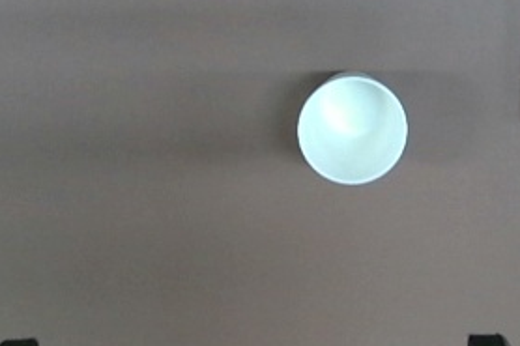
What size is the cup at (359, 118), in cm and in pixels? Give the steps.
True size ≈ 7.9 cm
Edges: (323, 174), (382, 85)
Apparent size = √((382 - 323)² + (174 - 85)²) = 107 px
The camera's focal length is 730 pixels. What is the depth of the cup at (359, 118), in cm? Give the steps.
Distance from the camera = focal length · true size / apparent size = 730 · 7.9 / 107 = 53.9 cm
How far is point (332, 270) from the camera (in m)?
0.61
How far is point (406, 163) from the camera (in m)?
0.59
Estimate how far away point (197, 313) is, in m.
0.62
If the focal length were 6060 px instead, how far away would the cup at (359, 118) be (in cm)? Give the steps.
Distance from the camera = focal length · true size / apparent size = 6060 · 7.9 / 107 = 447.4 cm
